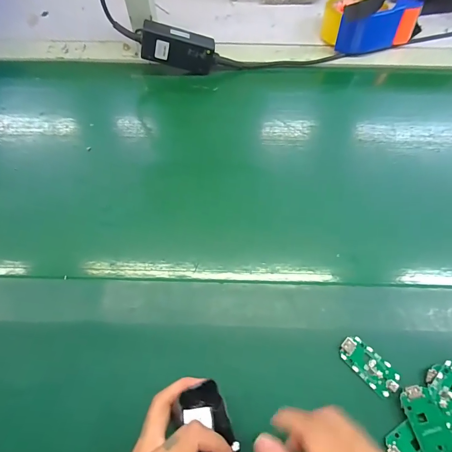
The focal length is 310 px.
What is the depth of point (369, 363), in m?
0.321
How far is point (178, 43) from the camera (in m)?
0.493
